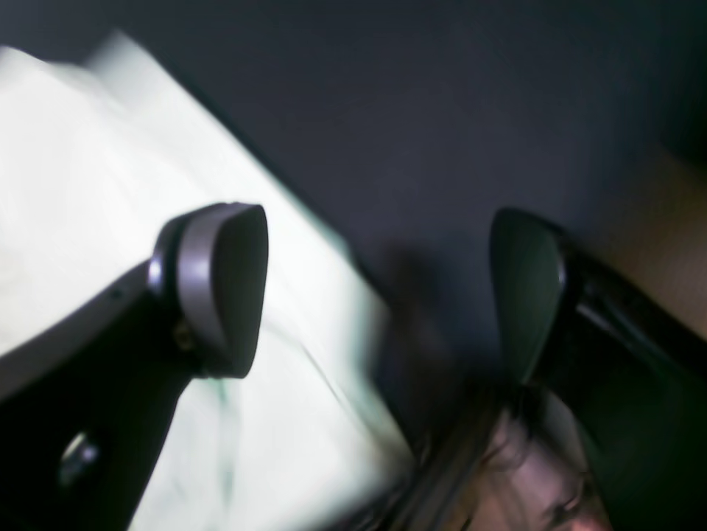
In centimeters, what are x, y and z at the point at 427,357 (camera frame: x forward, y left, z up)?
(17.2, -3.2, -3.9)

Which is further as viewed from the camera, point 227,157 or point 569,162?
point 227,157

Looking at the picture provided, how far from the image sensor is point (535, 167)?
0.146 meters

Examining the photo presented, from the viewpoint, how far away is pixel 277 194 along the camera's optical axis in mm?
203

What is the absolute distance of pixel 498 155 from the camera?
0.488ft

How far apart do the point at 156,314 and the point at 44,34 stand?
0.332 m

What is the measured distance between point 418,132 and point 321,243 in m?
0.068

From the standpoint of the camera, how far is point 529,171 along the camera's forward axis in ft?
0.481

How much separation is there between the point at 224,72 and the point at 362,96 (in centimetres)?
8.4

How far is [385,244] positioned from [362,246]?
0.038 ft

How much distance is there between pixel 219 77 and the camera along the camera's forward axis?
0.693 ft

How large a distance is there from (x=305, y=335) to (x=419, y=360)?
2.38 inches

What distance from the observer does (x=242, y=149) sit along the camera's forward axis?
210 mm

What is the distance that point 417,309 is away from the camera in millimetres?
171

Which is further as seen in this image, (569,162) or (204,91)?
(204,91)

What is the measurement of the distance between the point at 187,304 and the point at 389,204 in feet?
0.366

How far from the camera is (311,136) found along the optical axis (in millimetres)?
187

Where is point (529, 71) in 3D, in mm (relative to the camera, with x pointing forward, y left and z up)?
(143, -64, 70)

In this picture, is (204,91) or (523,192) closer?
(523,192)

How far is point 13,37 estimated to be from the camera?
31.5 cm

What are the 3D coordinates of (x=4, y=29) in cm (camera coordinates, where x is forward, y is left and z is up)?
(32.1, 27.0, 18.2)
